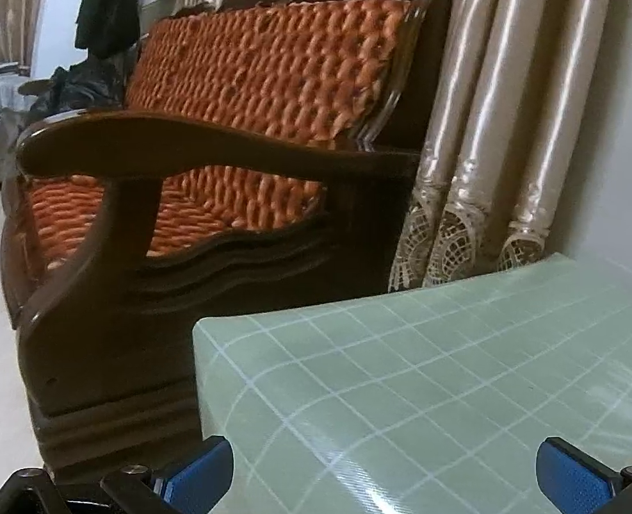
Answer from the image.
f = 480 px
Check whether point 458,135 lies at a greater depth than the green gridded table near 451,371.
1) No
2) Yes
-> 2) Yes
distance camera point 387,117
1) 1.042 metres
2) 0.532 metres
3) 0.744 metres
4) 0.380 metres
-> 3) 0.744 metres
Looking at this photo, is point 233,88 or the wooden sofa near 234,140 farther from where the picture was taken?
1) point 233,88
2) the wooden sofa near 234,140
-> 1) point 233,88
